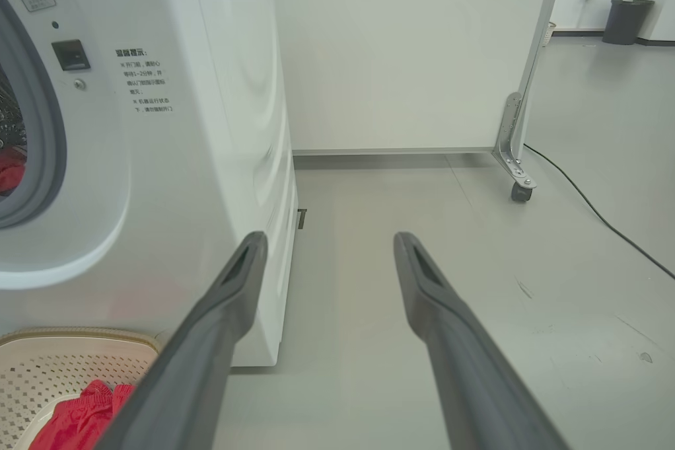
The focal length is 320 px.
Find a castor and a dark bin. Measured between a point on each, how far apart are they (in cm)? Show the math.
Castor: pixel (519, 190), depth ~ 80.7 cm
Dark bin: pixel (625, 21), depth ~ 245.8 cm
Gap in the image plane ~ 258.9 cm
Depth gap = 245.8 - 80.7 = 165.1 cm
Straight-line distance = sqrt(gap in the image plane**2 + depth gap**2) = sqrt(258.9**2 + 165.1**2) = 307.1 cm
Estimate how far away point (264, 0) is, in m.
0.503
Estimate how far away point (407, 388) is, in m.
0.481
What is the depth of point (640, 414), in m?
0.423
